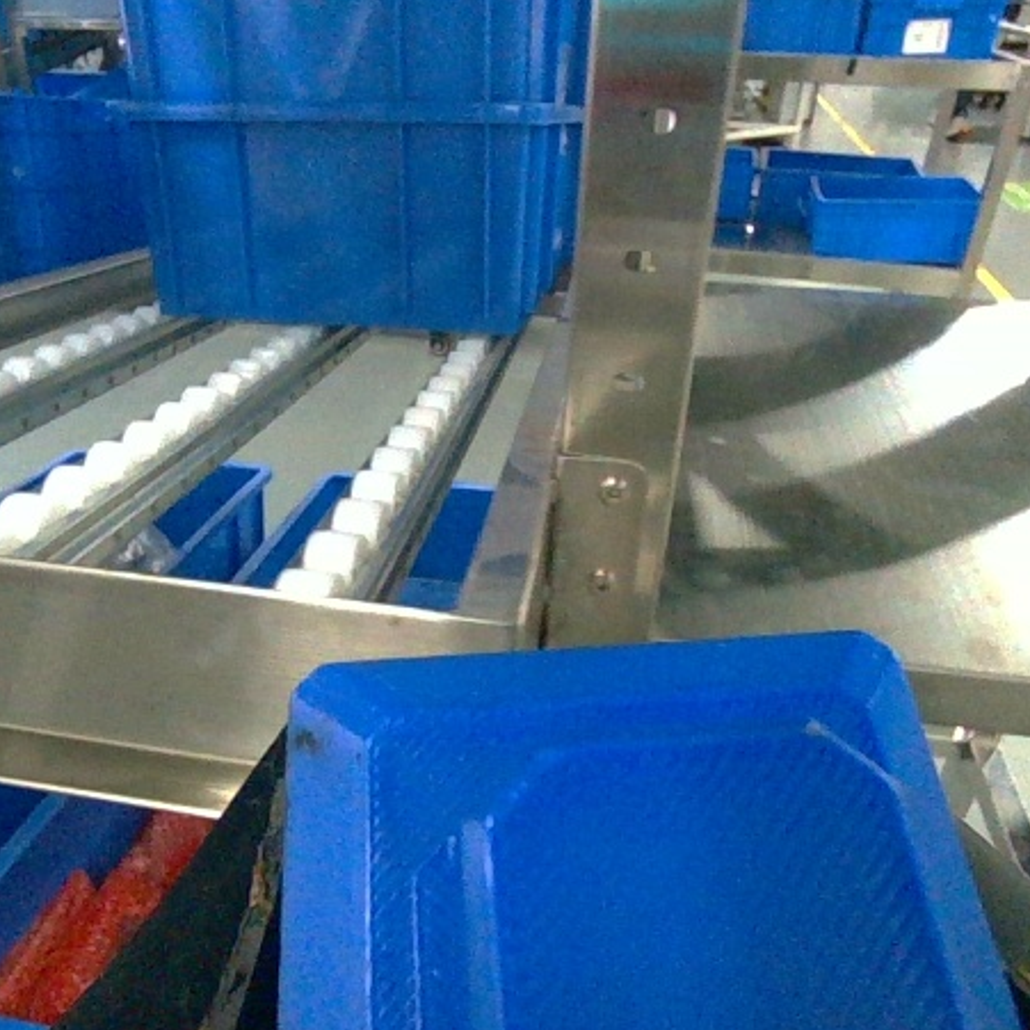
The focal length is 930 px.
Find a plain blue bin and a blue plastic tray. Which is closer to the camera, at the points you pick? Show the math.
Plain blue bin: pixel (652, 846), depth ≈ 6.2 cm
Blue plastic tray: pixel (58, 841), depth ≈ 75.2 cm
Depths: 6.2 < 75.2
Closer to the camera: plain blue bin
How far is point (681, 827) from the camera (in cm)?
6.3
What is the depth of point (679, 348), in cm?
36.1
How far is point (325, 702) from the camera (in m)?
0.066
